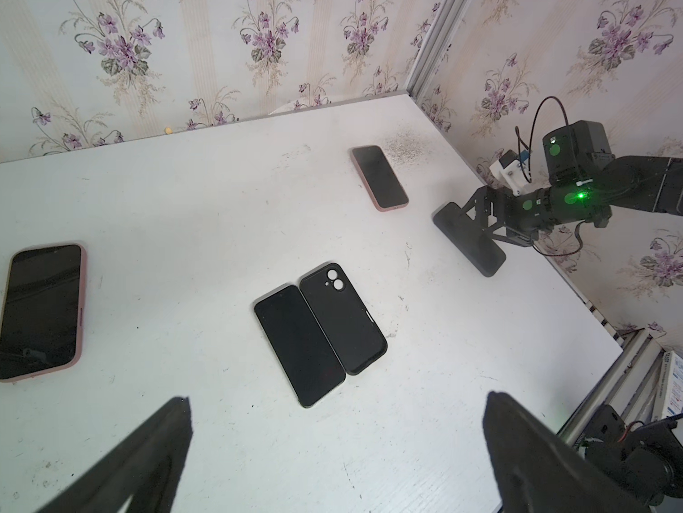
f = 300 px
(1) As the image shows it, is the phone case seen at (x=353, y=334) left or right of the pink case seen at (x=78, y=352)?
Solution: right
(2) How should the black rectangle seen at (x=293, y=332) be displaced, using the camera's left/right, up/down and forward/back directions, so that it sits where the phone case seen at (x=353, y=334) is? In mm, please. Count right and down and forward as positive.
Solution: +84, +9, +21
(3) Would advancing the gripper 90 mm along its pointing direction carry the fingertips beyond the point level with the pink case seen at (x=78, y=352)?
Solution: No.
